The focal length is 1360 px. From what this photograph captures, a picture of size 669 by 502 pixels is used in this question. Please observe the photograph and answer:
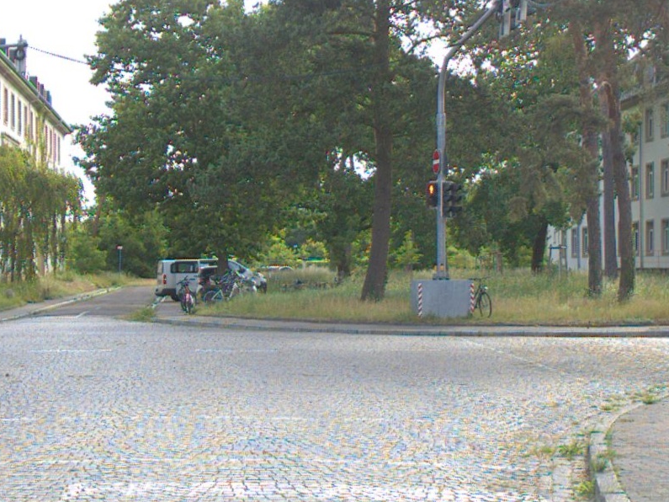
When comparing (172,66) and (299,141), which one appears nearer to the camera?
(299,141)

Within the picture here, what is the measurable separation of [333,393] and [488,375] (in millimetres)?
3767

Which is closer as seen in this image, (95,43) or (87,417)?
(87,417)

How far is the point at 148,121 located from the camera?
51766 millimetres

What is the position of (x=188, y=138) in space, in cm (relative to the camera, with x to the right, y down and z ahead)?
(-597, -439, 5554)

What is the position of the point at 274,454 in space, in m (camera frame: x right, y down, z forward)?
(-0.49, 1.56, 10.97)

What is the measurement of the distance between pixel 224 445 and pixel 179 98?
140ft

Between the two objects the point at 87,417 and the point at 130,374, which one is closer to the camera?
the point at 87,417

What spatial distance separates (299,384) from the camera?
17.5m

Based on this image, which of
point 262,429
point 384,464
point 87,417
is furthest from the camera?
point 87,417

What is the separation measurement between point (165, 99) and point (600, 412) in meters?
38.7

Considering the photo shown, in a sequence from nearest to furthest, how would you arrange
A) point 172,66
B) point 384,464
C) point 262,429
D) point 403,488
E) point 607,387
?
point 403,488 → point 384,464 → point 262,429 → point 607,387 → point 172,66

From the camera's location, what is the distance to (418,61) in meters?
40.2

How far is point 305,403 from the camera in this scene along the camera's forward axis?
49.8 ft

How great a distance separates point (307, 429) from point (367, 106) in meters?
30.8

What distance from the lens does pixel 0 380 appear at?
18.2 meters

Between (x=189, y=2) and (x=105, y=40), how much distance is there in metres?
3.68

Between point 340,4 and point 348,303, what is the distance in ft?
28.2

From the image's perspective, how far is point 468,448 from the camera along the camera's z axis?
11643 mm

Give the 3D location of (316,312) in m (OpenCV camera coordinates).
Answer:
(-0.49, 1.58, 37.02)

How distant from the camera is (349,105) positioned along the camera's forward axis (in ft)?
127

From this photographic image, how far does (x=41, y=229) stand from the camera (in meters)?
63.6

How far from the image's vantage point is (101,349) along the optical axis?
2466cm
